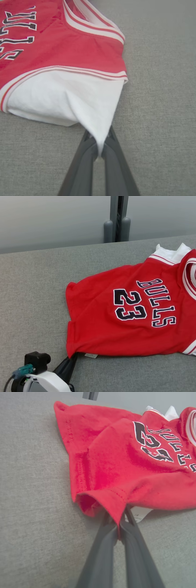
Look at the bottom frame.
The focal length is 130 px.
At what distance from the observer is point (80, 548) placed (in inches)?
5.07

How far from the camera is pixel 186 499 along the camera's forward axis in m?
0.172

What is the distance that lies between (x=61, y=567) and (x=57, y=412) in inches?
7.27

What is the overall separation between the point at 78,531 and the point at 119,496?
0.200 feet

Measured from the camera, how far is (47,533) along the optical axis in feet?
0.421

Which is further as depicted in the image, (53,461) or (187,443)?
(187,443)

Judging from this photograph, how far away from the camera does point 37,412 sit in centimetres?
22.9

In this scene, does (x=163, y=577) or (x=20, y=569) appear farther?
(x=163, y=577)

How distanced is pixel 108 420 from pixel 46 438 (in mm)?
120

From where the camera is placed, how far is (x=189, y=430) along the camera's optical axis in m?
0.295

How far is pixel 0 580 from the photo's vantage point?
10.6 centimetres

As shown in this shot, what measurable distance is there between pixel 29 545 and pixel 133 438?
191 mm

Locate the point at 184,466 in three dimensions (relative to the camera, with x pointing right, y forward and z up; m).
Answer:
(0.165, 0.236, 0.046)

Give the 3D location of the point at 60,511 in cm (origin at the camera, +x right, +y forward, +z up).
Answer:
(-3.6, 14.1, -2.1)

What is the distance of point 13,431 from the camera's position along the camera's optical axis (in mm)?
186

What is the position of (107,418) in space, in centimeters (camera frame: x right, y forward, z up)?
(1.8, 24.9, 13.2)

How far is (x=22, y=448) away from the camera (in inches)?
6.78

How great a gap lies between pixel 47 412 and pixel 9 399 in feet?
0.217

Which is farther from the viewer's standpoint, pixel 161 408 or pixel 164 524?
pixel 161 408

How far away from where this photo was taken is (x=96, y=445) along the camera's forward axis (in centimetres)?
17.9

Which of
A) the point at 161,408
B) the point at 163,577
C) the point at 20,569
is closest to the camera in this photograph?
the point at 20,569

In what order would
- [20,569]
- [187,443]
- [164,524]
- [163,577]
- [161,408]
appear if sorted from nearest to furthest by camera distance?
[20,569]
[163,577]
[164,524]
[187,443]
[161,408]

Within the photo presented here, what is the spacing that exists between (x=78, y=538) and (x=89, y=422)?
0.555 feet
